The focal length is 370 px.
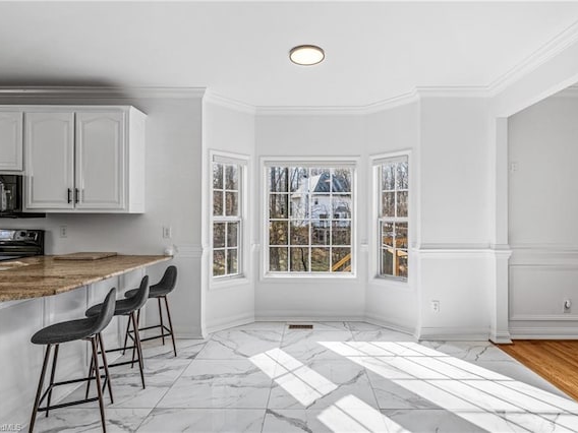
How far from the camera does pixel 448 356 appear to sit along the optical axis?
3397 mm

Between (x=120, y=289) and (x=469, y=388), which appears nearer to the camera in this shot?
(x=469, y=388)

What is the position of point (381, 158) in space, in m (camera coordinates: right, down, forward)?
(1.10, -0.70, 4.35)

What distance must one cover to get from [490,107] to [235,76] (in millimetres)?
2661

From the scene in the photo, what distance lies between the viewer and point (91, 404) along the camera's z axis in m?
2.63

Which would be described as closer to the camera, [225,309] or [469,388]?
[469,388]

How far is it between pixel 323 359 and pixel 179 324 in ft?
5.35

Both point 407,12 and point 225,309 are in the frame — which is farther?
point 225,309

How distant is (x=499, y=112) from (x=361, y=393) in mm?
3014

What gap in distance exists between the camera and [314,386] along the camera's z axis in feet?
9.25

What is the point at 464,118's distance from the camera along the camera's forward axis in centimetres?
385

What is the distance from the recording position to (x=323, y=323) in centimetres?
443

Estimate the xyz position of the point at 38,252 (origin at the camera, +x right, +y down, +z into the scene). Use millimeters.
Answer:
(-2600, 375, 3926)

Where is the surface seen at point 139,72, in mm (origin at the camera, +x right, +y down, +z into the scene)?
(-1427, -1383, 3590)

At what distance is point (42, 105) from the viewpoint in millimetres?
3945

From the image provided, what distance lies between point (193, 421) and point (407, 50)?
125 inches

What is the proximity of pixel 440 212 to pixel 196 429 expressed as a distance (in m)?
3.03

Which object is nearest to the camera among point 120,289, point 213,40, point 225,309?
point 213,40

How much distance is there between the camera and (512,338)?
382cm

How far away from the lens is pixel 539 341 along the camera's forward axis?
3.77 meters

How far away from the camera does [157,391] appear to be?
9.14 ft

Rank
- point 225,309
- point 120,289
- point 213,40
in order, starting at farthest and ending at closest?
1. point 225,309
2. point 120,289
3. point 213,40

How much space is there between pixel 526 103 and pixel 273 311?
138 inches
